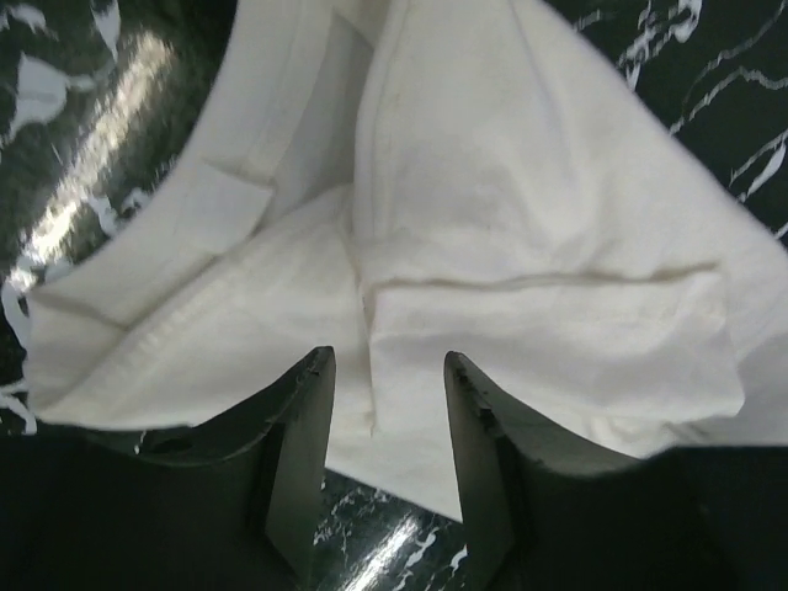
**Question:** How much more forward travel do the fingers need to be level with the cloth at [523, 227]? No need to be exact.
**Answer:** Estimated 7cm.

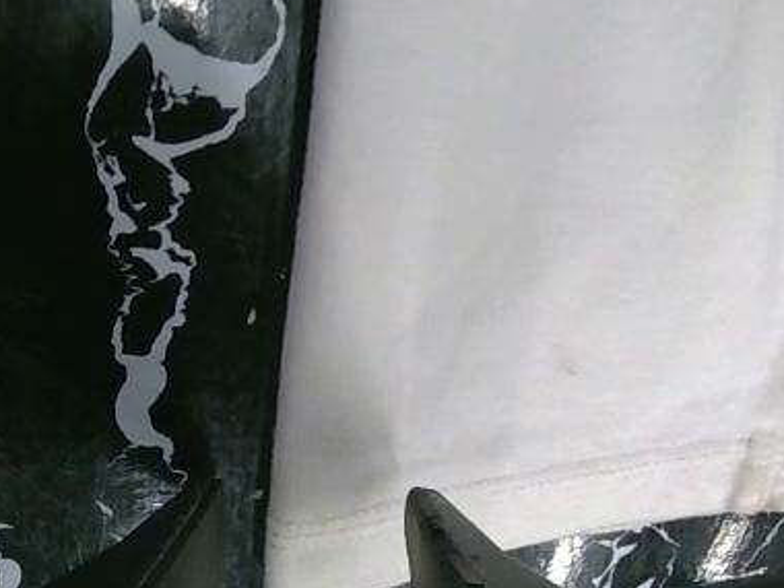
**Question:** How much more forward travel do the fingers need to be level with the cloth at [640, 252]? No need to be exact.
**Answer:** Estimated 5cm.

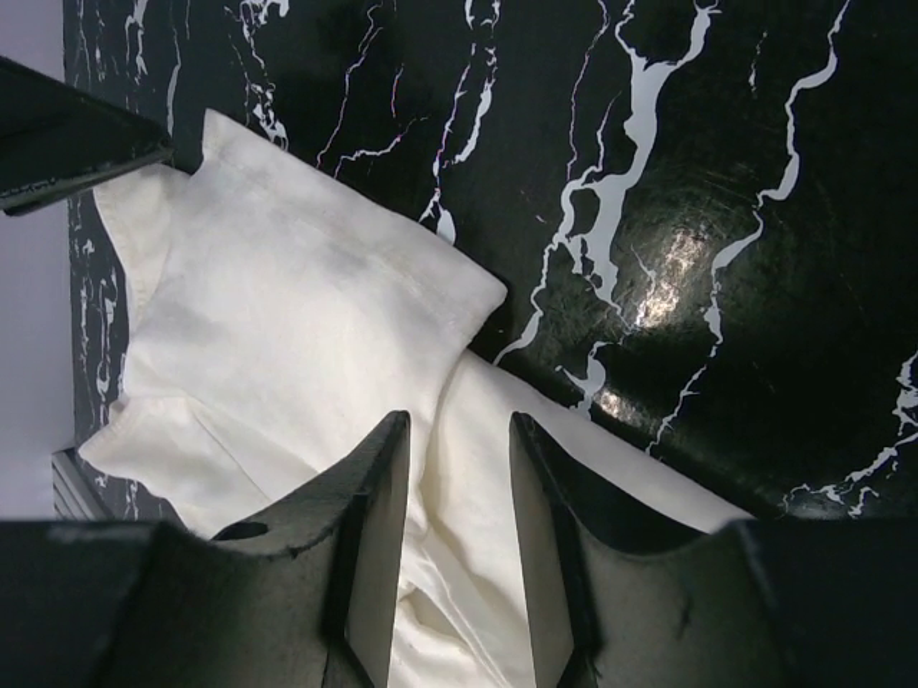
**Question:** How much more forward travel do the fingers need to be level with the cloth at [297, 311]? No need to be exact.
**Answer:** Estimated 7cm.

